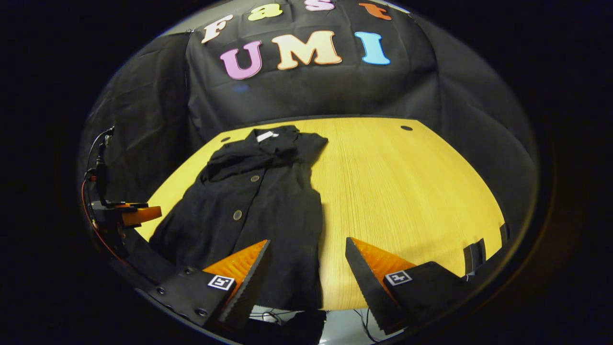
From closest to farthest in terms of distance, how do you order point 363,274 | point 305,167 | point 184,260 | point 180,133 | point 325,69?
point 363,274 < point 184,260 < point 305,167 < point 325,69 < point 180,133

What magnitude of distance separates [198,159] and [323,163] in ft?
1.748

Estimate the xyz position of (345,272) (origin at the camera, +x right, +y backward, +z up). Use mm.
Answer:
(55, -174, -127)

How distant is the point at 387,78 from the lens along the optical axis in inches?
23.49

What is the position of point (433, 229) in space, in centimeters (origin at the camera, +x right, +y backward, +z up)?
(21.6, -18.6, -8.0)

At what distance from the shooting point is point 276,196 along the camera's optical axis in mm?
300

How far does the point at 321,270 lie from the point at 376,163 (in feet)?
0.976

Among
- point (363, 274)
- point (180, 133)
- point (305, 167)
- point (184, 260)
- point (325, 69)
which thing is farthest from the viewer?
point (180, 133)

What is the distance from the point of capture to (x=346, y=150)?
418 mm

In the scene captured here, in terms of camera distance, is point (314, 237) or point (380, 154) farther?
point (380, 154)

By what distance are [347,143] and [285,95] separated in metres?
0.622

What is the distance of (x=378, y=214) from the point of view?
238 millimetres

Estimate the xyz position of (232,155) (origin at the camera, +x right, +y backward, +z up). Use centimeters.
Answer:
(-20.0, -40.5, 10.1)

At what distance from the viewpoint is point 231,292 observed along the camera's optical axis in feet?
0.199

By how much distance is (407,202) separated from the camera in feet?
0.795

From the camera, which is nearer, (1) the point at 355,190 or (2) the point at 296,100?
(1) the point at 355,190

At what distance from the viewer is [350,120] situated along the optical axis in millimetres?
640

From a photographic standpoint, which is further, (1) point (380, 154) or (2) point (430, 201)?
(1) point (380, 154)

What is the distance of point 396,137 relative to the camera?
0.448m

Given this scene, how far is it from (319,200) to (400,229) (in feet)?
0.469

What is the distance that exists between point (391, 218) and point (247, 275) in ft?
0.756

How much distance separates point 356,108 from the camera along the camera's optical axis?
31.17 inches

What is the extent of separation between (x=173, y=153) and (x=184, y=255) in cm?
88.7
